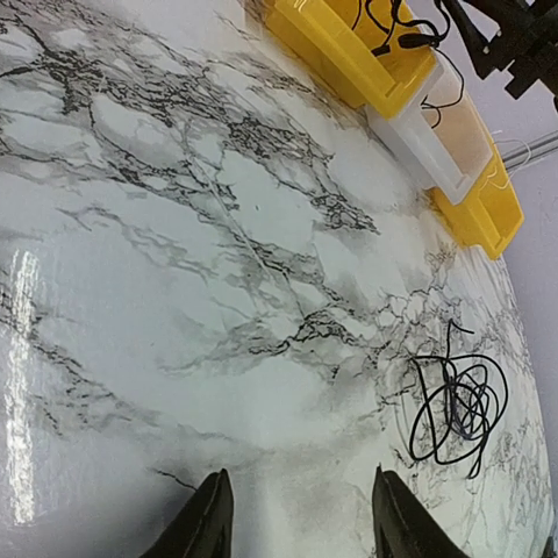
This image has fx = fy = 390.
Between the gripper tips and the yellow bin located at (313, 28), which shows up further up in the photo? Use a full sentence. In the photo, the yellow bin located at (313, 28) appears further up.
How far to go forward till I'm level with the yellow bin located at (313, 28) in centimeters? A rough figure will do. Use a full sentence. For the fingertips to be even with the yellow bin located at (313, 28), the arm must advance 20 cm.
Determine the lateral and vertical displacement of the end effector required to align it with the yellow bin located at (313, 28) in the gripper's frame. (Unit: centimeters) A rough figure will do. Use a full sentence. Pointing the fingers straight at the yellow bin located at (313, 28) calls for a shift of 1 cm to the right and 15 cm up.
